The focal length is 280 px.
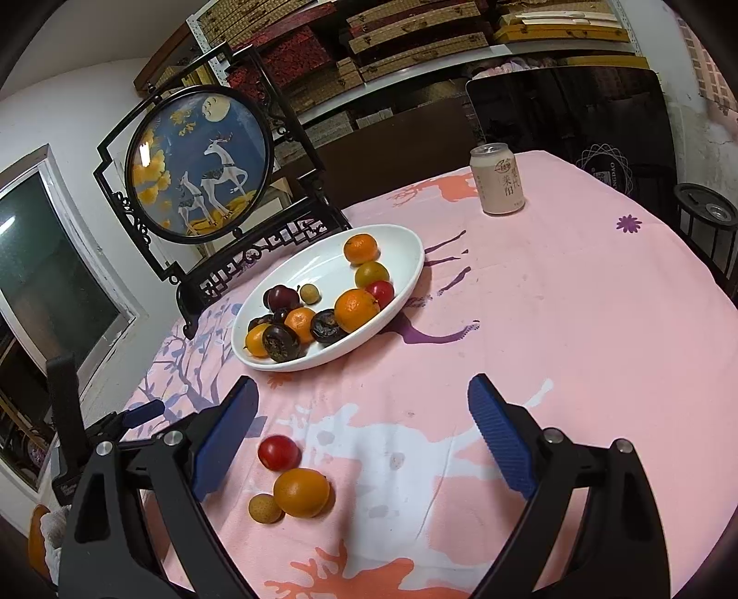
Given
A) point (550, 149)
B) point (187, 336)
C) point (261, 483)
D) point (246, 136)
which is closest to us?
point (261, 483)

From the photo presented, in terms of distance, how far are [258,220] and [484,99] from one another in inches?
43.68

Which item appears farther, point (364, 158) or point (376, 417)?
point (364, 158)

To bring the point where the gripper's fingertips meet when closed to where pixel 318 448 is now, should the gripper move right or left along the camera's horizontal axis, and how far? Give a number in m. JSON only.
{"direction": "left", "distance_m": 0.038}

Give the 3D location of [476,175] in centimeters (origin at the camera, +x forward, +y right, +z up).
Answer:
(32.7, 14.6, 16.5)

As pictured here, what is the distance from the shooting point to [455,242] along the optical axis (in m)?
0.335

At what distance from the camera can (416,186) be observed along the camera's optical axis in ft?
1.827

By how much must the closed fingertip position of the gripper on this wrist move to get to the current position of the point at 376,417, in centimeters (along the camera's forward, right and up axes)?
(7.2, 0.7, -5.1)

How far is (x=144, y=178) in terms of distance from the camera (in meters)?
0.377

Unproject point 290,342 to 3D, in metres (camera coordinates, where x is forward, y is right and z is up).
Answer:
(0.263, -0.071, -0.040)

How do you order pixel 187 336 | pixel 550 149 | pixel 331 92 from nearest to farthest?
1. pixel 187 336
2. pixel 550 149
3. pixel 331 92

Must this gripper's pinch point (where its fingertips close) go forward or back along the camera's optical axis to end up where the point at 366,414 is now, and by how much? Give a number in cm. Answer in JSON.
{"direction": "forward", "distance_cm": 7.7}

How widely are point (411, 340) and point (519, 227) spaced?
7.81 inches

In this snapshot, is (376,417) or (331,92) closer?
(376,417)

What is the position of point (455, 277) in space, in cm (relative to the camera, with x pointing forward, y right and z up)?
(28.4, 9.4, 2.5)

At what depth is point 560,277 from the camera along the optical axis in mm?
214

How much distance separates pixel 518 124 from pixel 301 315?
3.346ft

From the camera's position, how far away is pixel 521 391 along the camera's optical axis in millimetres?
163

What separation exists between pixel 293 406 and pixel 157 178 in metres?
0.482

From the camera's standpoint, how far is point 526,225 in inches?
11.75

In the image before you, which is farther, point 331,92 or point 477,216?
point 331,92

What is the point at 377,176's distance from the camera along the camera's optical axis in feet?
3.596

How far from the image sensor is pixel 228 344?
0.392 m

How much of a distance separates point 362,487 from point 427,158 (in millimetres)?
1115

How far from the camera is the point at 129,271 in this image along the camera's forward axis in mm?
1024

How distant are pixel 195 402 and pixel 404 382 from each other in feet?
0.928

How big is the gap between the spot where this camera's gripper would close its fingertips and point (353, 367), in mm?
124
